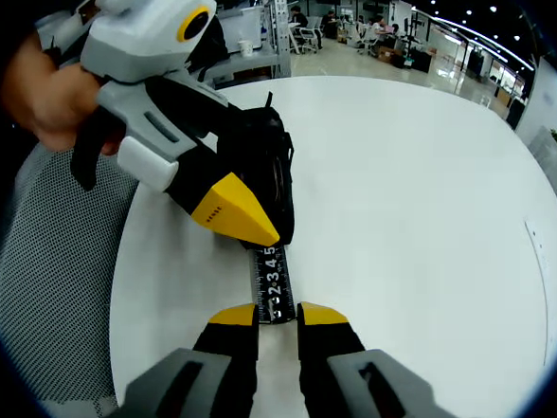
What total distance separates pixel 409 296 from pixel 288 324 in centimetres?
9.9

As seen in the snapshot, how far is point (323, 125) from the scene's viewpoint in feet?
0.834

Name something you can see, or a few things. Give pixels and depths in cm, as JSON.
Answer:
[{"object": "black tape measure", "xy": [262, 164], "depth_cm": 11.8}, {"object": "short drawn blade", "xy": [270, 280], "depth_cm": 13.3}]

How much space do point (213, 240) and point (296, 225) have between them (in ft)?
0.242

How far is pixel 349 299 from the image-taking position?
131 mm

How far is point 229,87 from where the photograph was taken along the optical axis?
379 mm

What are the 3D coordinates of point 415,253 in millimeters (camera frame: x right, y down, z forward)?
(121, 39, 144)

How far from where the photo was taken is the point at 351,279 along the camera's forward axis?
0.140m

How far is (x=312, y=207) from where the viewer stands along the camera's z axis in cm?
18.1

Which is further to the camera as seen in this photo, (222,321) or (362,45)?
(362,45)

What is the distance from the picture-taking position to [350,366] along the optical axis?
0.048 m

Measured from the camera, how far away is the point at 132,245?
17.1 cm

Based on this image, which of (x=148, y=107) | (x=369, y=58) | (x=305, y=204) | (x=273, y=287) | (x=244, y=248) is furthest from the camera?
(x=369, y=58)

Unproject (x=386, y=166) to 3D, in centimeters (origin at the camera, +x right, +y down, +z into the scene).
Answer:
(12.4, -4.9, 20.4)

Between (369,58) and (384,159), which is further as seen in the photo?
(369,58)

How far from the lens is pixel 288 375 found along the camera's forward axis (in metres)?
0.103

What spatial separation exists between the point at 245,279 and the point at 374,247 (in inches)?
4.28

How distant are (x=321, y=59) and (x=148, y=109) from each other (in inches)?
151.58
